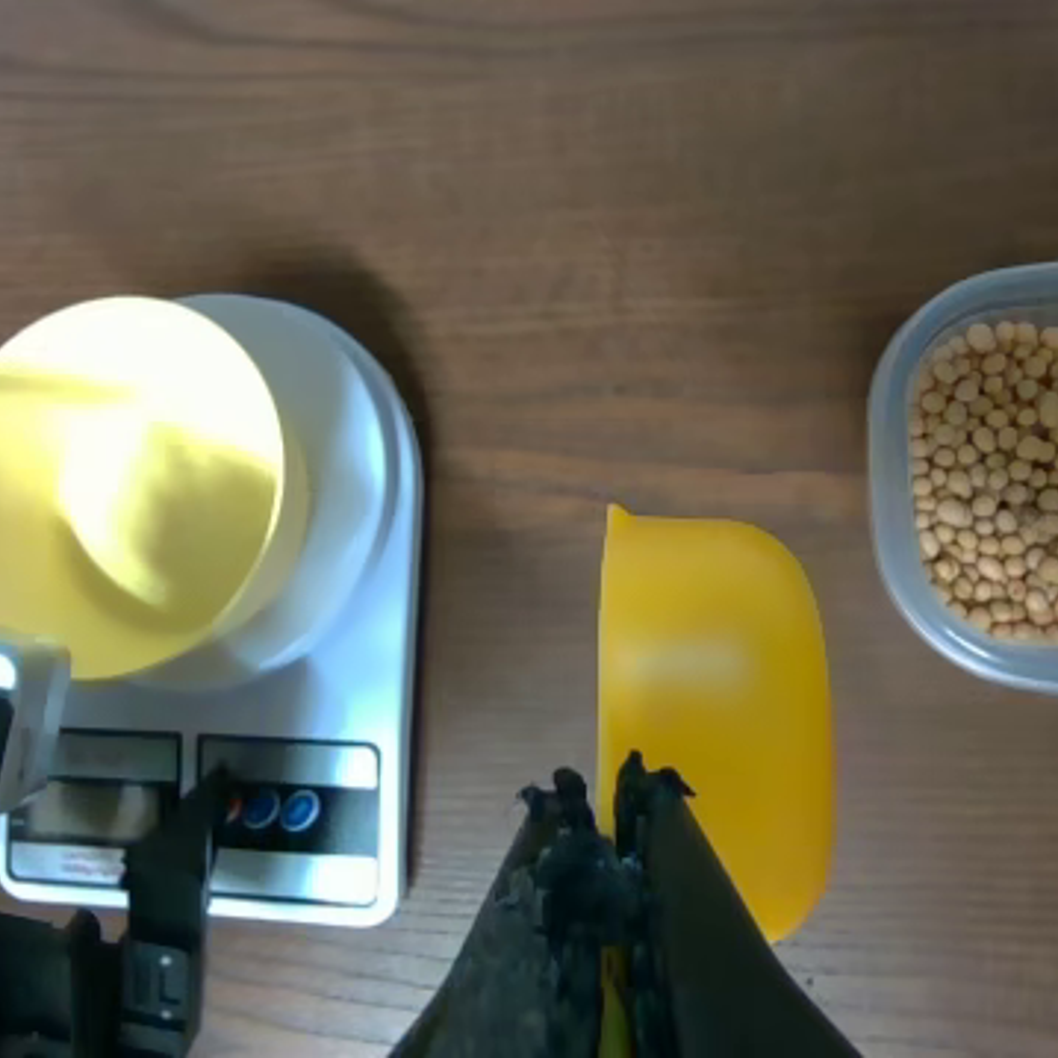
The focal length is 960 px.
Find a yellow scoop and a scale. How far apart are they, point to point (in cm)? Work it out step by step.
Yellow scoop: pixel (711, 670), depth ≈ 11.7 cm
Scale: pixel (284, 702), depth ≈ 33.0 cm
Gap across the image ≈ 12.6 cm
Depth gap = 33.0 − 11.7 = 21.3 cm
Distance = √(gap across the image² + depth gap²) = √(12.6² + 21.3²) = 24.7 cm
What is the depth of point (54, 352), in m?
0.303
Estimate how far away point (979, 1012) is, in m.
0.299
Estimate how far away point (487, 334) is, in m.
0.367
